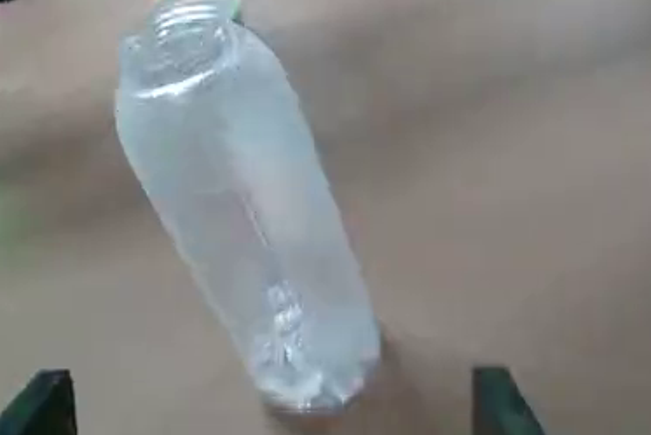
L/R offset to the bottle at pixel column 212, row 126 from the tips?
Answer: Left by 3.9 cm
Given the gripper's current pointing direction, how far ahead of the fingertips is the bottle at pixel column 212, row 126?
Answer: 15.3 cm
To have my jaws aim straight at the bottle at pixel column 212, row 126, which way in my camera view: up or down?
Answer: Up
